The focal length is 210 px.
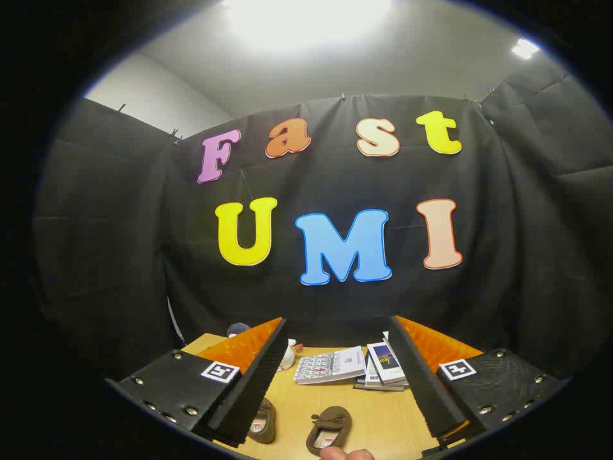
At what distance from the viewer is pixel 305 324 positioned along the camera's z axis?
77.9 cm

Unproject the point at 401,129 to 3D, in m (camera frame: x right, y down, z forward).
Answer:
(0.378, -0.494, 0.718)

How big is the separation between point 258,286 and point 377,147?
2.686 feet

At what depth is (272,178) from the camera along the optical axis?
2.893ft

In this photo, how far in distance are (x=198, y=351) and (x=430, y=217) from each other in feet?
3.877

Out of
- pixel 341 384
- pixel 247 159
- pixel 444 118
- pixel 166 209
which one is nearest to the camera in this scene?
pixel 341 384

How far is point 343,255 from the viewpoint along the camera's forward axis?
0.748 m

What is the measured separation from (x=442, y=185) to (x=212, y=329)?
53.14 inches

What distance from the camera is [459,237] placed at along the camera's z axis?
0.612m

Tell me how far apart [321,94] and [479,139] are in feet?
6.340

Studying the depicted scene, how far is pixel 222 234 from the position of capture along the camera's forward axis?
0.941 meters

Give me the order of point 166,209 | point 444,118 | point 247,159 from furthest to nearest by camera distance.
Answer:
point 166,209
point 247,159
point 444,118

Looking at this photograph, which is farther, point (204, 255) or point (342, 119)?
point (204, 255)

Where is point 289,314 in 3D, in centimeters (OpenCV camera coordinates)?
(-8.1, 39.8, 80.3)

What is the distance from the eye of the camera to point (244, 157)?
95.3 centimetres

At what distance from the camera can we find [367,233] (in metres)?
0.728

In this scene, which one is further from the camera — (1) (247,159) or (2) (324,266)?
(1) (247,159)

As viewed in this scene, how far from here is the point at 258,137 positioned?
37.12 inches

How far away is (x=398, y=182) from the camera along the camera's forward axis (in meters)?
0.707

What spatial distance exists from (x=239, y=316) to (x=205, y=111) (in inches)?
104.15

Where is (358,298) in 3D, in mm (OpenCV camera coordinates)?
(186, 289, 718)

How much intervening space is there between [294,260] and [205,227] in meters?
0.525

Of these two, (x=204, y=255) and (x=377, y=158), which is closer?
(x=377, y=158)
